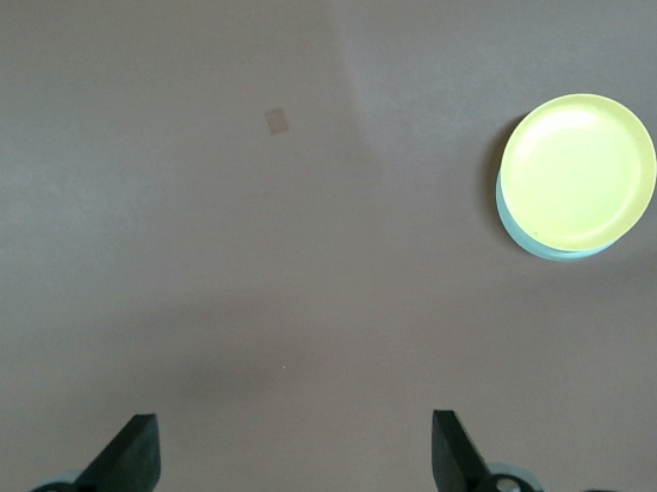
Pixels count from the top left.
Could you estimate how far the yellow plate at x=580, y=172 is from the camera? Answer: 56.0cm
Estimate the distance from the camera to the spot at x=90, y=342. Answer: 60.8cm
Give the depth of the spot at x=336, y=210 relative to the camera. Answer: 58.4cm
